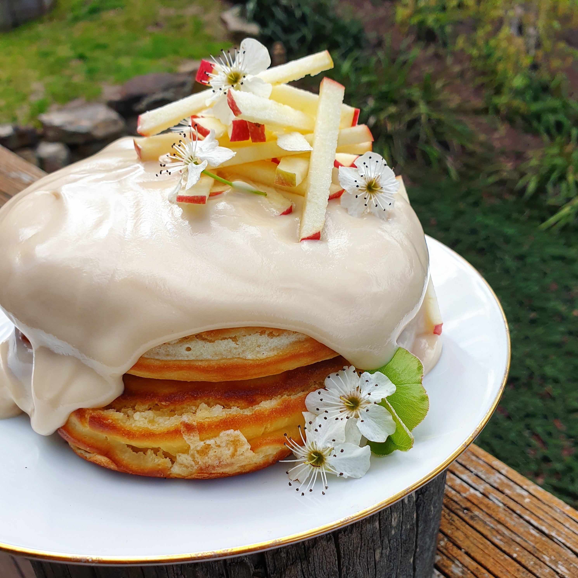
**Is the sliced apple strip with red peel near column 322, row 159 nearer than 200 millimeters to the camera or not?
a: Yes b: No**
b

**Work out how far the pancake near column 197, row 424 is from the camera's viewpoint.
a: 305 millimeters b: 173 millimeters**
a

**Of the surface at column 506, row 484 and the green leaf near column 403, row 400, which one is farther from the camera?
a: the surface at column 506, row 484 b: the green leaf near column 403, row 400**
a

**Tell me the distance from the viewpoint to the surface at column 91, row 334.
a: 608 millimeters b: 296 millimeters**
b

